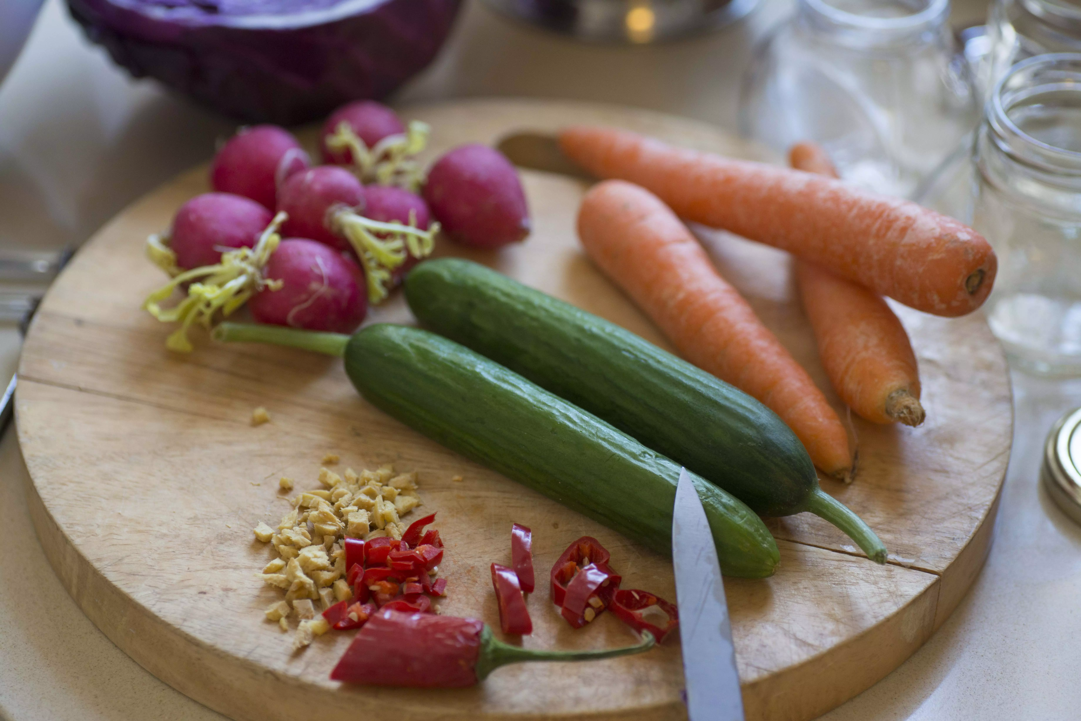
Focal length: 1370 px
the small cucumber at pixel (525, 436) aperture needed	26 millimetres
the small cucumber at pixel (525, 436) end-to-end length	173 millimetres
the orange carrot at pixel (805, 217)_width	26 millimetres
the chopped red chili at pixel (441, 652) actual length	79 millimetres
